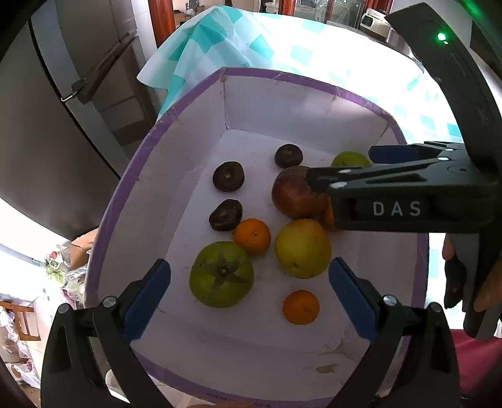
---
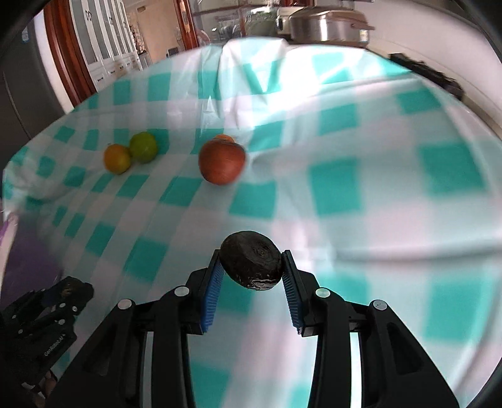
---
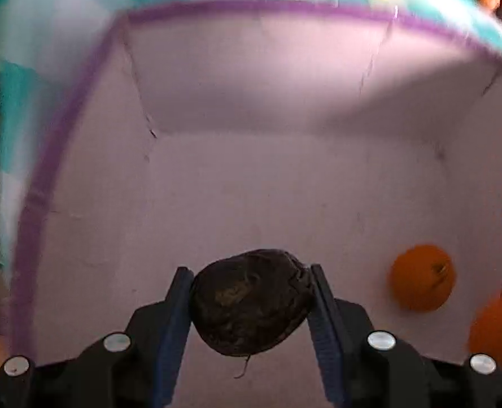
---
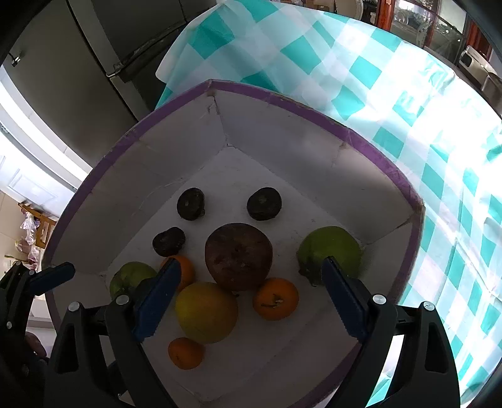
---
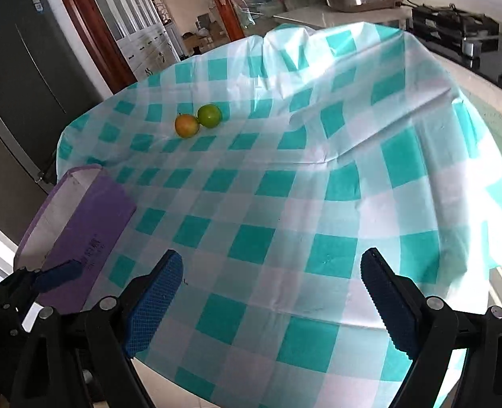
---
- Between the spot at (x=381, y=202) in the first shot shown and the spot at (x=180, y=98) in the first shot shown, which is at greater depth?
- The spot at (x=180, y=98) in the first shot shown
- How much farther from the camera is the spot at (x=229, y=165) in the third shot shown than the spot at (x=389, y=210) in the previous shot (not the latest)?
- 4.0 inches
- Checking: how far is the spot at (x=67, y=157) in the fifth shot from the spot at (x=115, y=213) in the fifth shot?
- 12.0 inches
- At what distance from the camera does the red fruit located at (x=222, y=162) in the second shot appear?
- 9.2 inches
